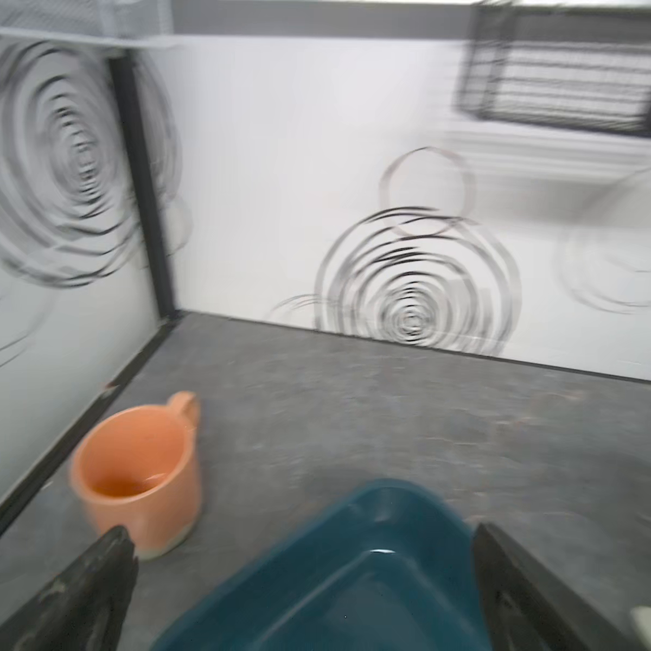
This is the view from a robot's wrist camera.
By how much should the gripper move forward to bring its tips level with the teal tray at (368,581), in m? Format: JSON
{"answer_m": 0.119}
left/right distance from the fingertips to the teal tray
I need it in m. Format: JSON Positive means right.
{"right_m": 0.055}
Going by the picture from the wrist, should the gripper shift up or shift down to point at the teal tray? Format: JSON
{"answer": "down"}
